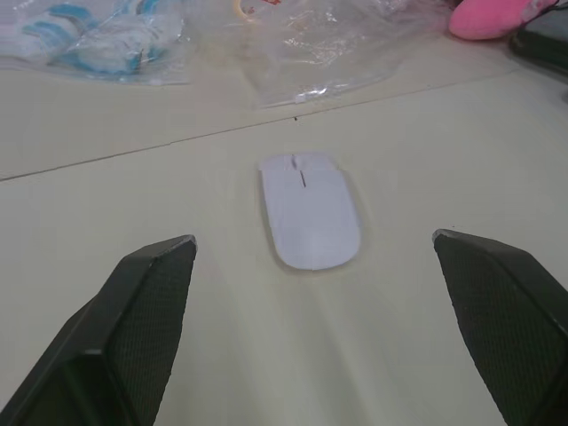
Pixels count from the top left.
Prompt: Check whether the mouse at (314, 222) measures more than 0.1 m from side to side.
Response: No.

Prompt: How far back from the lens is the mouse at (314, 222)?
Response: 233 mm.

